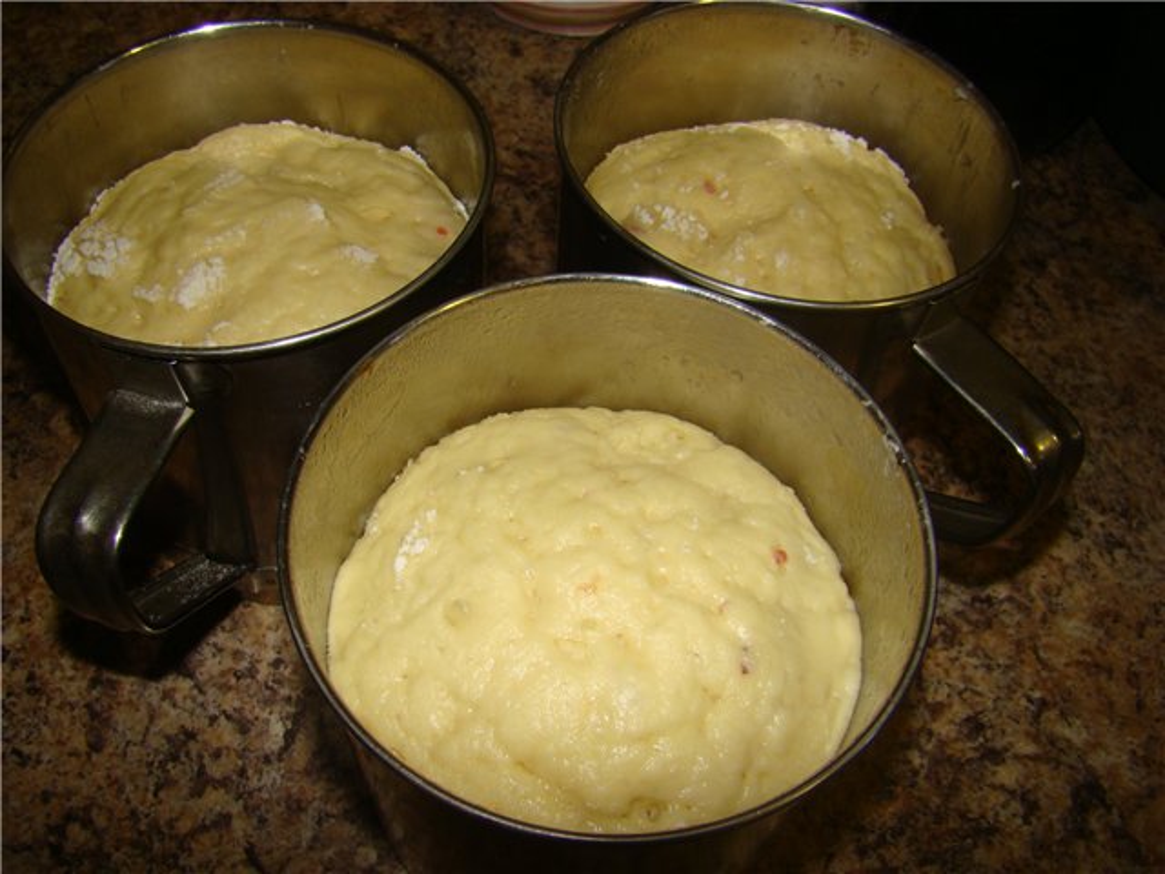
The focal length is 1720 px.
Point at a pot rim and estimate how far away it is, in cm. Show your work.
Pixel: (610, 836)
Opposite edges: (283, 508), (927, 629)
Apparent size = √((927 - 283)² + (629 - 508)²) = 655 px
True size ≈ 11.9 cm
Depth = focal length · true size / apparent size = 1720 · 11.9 / 655 = 31.2 cm
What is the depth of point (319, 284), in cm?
42.2
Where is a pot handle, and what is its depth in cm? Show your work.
Pixel: (111, 510)
Opposite edges: (122, 388), (135, 630)
Apparent size = √((135 - 122)² + (630 - 388)²) = 242 px
True size ≈ 5.1 cm
Depth = focal length · true size / apparent size = 1720 · 5.1 / 242 = 36.2 cm
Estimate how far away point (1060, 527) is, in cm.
47.1
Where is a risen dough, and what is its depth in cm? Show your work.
Pixel: (596, 623)
Opposite edges: (337, 583), (858, 663)
Apparent size = √((858 - 337)² + (663 - 583)²) = 527 px
True size ≈ 11.5 cm
Depth = focal length · true size / apparent size = 1720 · 11.5 / 527 = 37.5 cm
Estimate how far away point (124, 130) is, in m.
0.46
